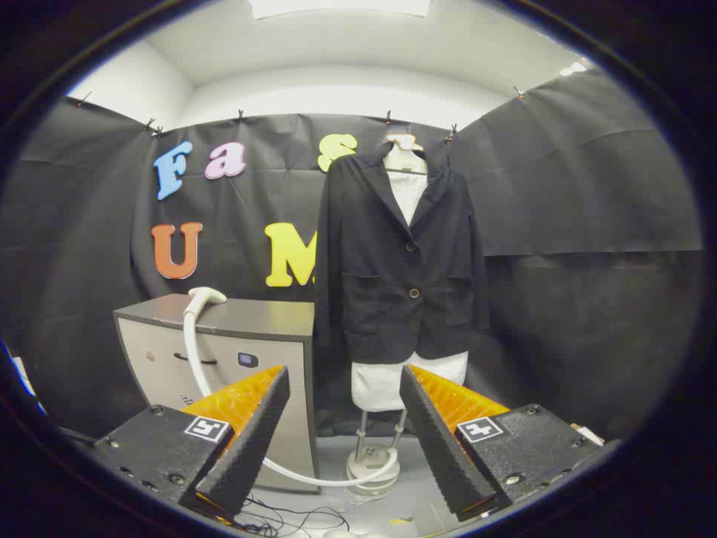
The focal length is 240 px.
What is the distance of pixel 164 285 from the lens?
0.895 m

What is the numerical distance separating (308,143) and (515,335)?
1327 mm

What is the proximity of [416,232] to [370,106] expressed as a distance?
1.074 m

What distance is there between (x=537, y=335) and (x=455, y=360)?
382 millimetres

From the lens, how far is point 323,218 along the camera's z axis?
23.02 inches

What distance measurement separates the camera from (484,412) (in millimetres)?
80

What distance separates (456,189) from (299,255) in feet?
2.251

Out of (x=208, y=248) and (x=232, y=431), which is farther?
(x=208, y=248)

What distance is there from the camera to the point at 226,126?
2.974 ft

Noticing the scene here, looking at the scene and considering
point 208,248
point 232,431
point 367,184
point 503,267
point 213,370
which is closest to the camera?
point 232,431

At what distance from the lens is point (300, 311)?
2.064ft

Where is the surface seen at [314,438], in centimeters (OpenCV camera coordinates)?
(-11.1, 50.7, 46.4)

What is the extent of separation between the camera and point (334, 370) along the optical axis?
0.972m

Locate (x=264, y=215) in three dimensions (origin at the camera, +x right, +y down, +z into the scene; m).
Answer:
(-0.413, -0.271, 0.977)

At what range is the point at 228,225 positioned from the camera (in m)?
0.955

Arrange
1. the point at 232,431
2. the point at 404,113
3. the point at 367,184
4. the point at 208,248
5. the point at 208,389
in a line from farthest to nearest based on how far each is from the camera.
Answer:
the point at 404,113 → the point at 208,248 → the point at 367,184 → the point at 208,389 → the point at 232,431

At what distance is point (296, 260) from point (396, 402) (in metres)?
0.740

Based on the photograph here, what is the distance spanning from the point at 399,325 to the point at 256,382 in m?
0.469

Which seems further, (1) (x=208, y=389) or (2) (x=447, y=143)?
(2) (x=447, y=143)

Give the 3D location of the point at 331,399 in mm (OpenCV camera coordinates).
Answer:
(-124, 724, 1000)

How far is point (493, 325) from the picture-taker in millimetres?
877

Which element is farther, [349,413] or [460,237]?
[349,413]

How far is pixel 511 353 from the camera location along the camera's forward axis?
77.3cm
